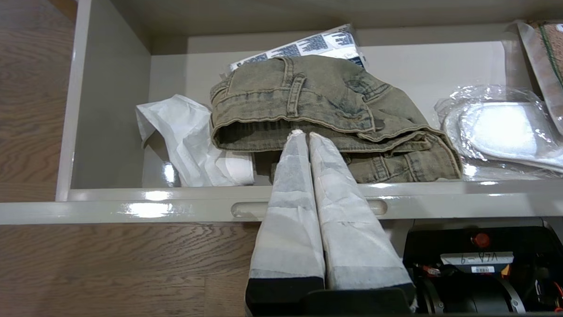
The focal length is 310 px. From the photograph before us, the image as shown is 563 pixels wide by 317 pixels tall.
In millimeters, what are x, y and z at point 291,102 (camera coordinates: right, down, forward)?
(11, -59, 324)

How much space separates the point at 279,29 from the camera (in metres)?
0.503

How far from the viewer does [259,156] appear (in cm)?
43.0

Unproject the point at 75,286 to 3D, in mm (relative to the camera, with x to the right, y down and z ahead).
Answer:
(-566, 352, 834)

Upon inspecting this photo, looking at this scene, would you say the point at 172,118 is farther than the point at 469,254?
No

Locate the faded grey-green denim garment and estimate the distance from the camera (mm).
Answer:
(317, 99), 324 mm

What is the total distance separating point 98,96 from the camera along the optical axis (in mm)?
379

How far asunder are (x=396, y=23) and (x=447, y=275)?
0.463m

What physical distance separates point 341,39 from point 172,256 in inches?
27.66

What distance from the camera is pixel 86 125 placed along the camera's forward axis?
1.176ft

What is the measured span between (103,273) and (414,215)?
34.81 inches

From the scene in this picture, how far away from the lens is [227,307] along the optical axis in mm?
802

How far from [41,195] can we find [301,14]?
3.006 ft

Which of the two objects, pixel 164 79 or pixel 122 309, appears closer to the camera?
pixel 164 79

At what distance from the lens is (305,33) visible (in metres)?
0.505

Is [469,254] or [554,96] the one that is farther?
[469,254]

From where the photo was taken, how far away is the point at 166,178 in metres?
0.474

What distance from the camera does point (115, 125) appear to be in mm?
415
